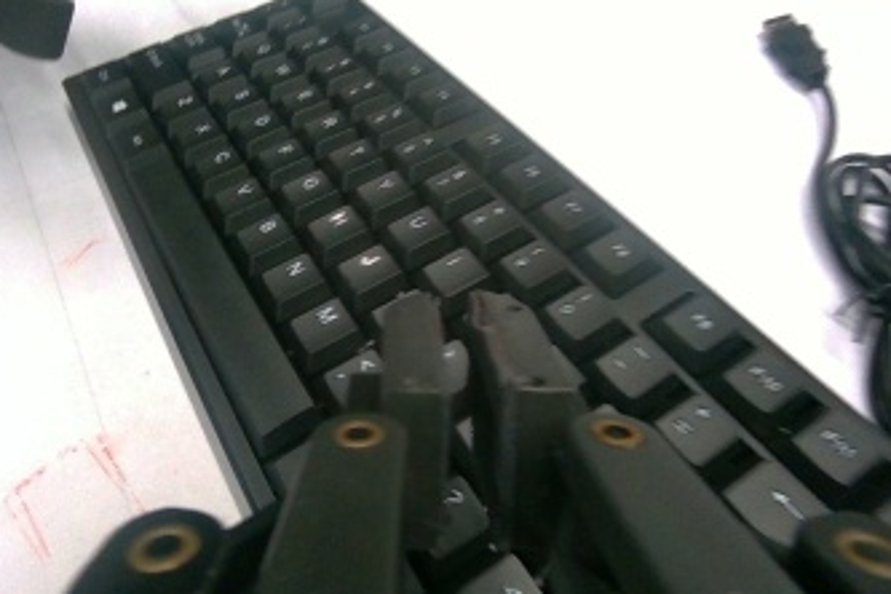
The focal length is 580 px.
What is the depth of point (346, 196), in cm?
18.1
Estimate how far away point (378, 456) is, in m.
0.067
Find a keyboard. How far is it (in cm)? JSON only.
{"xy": [327, 185], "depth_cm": 17.9}
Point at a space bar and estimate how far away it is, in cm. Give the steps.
Position in the image: (268, 397)
Opposite edges: (189, 312), (244, 285)
Span in pixels = √((244 − 189)² + (312 − 285)²) = 61 px
True span ≈ 1.6 cm
Distance = focal length × true span ÷ span in pixels = 580 × 1.6 ÷ 61 = 15.2 cm
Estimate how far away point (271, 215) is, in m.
0.175
